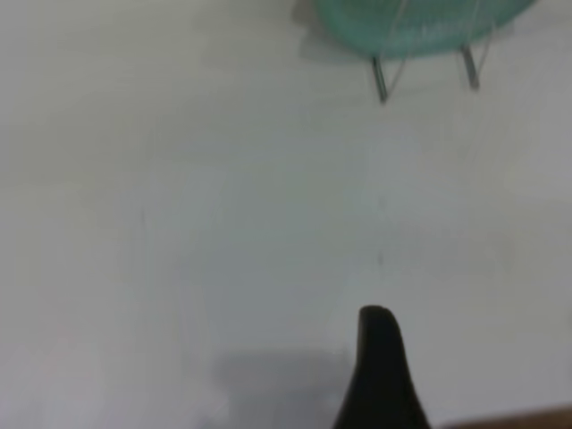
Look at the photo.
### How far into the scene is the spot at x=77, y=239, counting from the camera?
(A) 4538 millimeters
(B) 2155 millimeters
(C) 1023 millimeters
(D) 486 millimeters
(D) 486 millimeters

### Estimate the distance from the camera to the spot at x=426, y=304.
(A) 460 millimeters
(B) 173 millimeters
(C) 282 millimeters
(A) 460 millimeters

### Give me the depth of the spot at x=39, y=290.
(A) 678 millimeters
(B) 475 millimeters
(B) 475 millimeters

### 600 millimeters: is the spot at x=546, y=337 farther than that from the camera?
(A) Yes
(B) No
(B) No

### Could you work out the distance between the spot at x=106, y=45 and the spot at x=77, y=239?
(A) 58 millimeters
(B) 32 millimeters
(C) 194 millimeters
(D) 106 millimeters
(C) 194 millimeters

